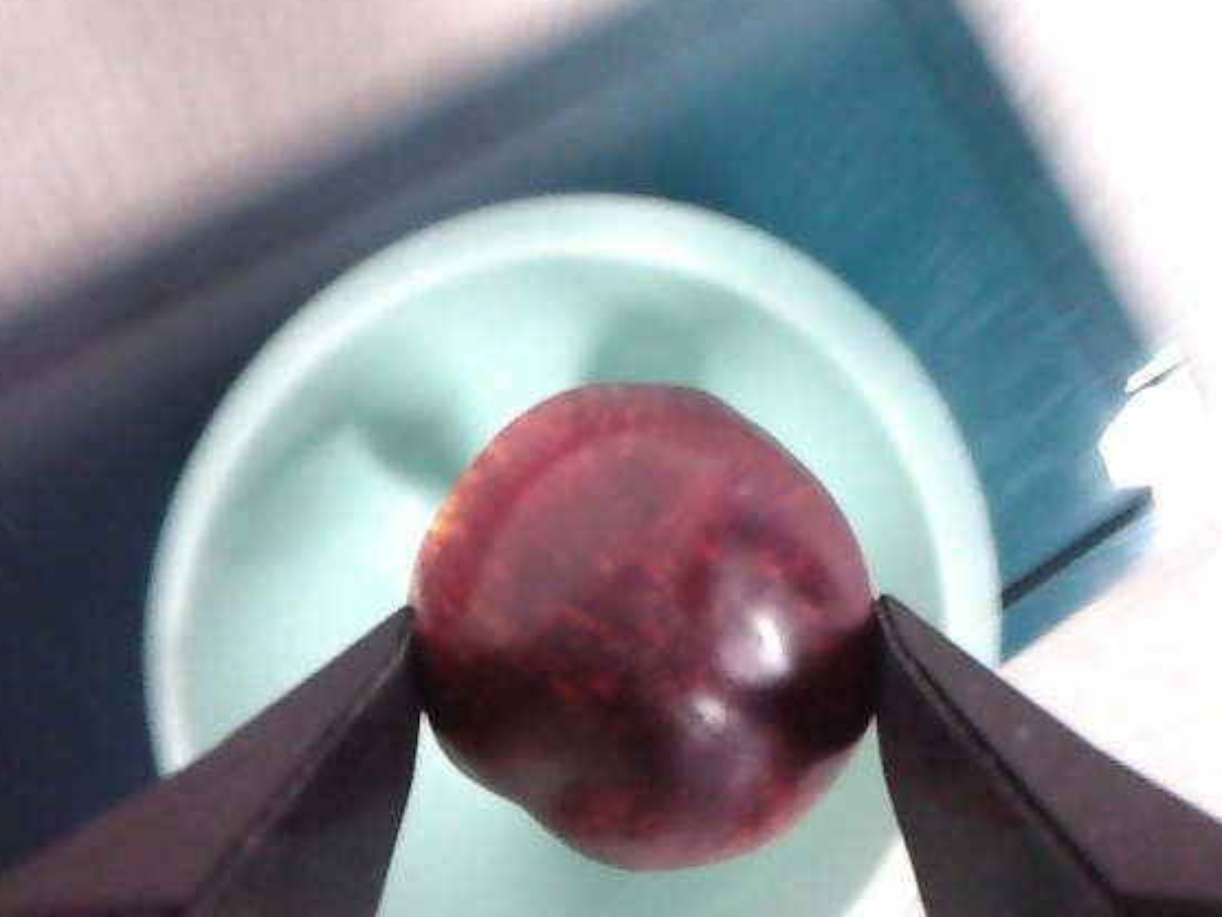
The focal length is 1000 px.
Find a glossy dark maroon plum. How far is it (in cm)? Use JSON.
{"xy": [647, 687], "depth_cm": 10.0}
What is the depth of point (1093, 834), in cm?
7.4
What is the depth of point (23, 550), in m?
0.19
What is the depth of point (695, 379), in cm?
19.4
